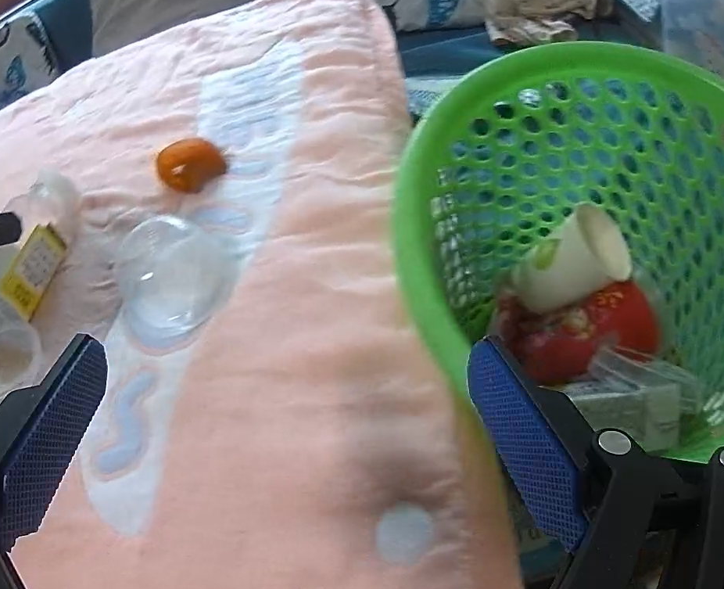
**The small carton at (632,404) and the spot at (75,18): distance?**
Close to 146 cm.

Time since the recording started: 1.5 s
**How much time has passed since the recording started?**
1.5 s have passed since the recording started.

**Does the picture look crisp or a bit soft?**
A bit soft

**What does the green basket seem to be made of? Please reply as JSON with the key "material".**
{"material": "plastic"}

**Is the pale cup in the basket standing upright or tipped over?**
The pale cup is tipped over on its side.

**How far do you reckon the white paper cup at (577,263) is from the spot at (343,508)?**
Around 25 cm.

